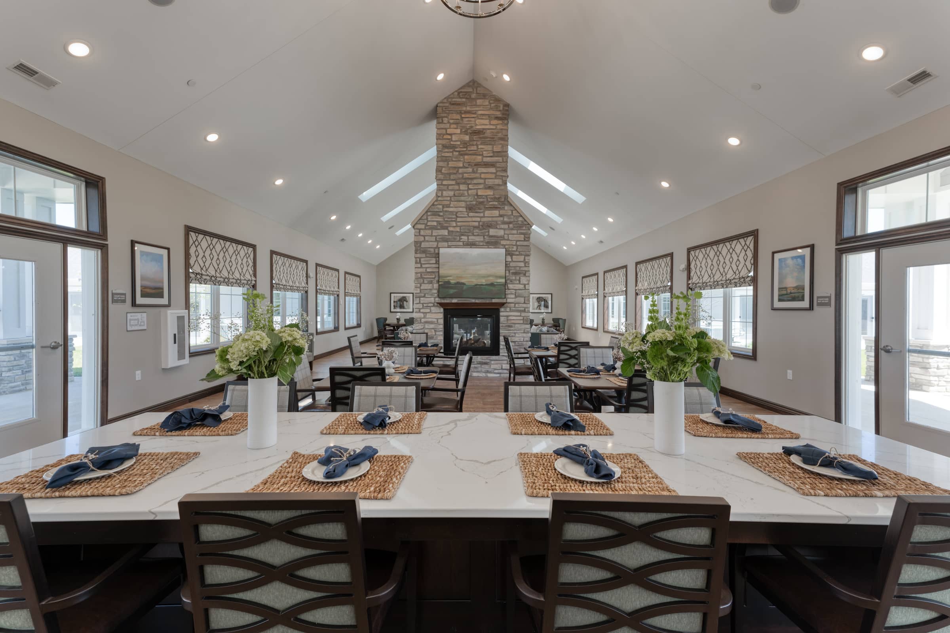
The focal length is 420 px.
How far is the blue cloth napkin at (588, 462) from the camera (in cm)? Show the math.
Edge pixels: (566, 445), (613, 478)
True span ≈ 18.3 cm
Span in the image = sqrt((613 - 566)^2 + (478 - 445)^2) = 57 px
Depth = focal length * true span / span in the image = 420 * 18.3 / 57 = 134.8 cm
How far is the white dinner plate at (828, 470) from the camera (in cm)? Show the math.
Edge pixels: (794, 463), (875, 472)
True span ≈ 25.3 cm
Span in the image = sqrt((875 - 794)^2 + (472 - 463)^2) = 81 px
Depth = focal length * true span / span in the image = 420 * 25.3 / 81 = 131.2 cm
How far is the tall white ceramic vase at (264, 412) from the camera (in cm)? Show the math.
Edge pixels: (263, 378), (261, 448)
True span ≈ 26.1 cm
Span in the image = sqrt((263 - 261)^2 + (448 - 378)^2) = 70 px
Depth = focal length * true span / span in the image = 420 * 26.1 / 70 = 156.6 cm
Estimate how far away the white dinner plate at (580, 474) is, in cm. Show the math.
Edge pixels: (554, 467), (621, 474)
True span ≈ 20.9 cm
Span in the image = sqrt((621 - 554)^2 + (474 - 467)^2) = 67 px
Depth = focal length * true span / span in the image = 420 * 20.9 / 67 = 131.0 cm
